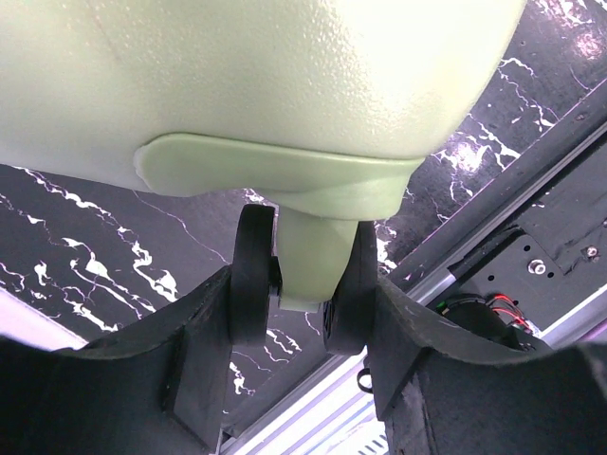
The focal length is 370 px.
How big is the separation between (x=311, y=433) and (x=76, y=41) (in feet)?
1.404

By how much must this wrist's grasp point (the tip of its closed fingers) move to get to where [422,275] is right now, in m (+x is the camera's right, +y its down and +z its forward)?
(0.114, 0.023, 0.203)

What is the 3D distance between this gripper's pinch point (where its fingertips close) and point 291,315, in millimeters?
211

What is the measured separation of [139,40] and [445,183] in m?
0.288

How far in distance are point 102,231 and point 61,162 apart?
0.848 feet

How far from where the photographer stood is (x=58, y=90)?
0.229 feet

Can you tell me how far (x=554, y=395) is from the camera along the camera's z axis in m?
0.041

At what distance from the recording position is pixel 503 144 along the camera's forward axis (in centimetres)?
30.3

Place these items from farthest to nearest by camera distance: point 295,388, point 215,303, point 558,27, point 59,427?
point 295,388 > point 558,27 > point 215,303 > point 59,427

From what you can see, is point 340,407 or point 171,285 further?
point 340,407

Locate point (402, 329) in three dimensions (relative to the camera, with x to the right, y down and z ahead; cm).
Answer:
(2.4, 2.4, 9.0)

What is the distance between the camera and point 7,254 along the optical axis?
12.38 inches

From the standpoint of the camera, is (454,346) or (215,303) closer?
(454,346)

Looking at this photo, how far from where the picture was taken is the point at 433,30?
0.213 ft

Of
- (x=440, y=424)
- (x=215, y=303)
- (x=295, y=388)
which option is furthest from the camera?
(x=295, y=388)

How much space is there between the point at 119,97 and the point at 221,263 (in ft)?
0.868

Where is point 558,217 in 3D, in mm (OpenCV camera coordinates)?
(226, -12, 326)

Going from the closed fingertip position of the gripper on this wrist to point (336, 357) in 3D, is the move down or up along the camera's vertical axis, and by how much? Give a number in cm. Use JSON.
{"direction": "down", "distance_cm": 10.9}

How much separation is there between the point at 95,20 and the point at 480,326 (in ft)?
1.053

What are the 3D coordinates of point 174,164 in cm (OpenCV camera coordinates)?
(-2.9, -1.5, 8.2)

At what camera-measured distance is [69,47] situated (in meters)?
0.066

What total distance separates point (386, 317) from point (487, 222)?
26.7cm

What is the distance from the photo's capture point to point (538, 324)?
36.4 centimetres

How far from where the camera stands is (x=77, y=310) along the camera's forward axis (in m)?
0.338

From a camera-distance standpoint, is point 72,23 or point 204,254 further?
point 204,254

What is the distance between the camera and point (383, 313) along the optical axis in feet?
0.365

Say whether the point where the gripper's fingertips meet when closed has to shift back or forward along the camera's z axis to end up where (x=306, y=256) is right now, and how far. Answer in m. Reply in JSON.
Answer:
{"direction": "back", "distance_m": 0.039}
